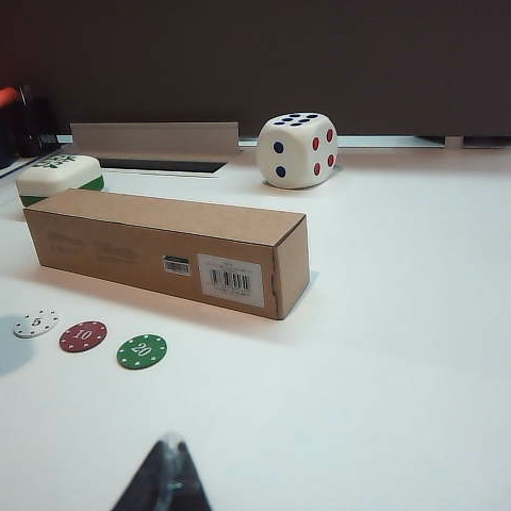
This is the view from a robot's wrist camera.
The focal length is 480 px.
Hey, quick question: would the rectangular box at 236,258 be too wide for the gripper if the fingers open to 0.051 metres? Return a boolean.
True
To get to the rectangular box at 236,258, must the dark red chip at 83,335 move right or left in the picture?
Right.
Which way, left or right, should the white chip at 35,324 be dragged across the image to reach the rectangular box at 236,258?
Right.
Up or down in the image: which way must the dark red chip at 83,335 move to reach the rectangular box at 236,258?
Up.
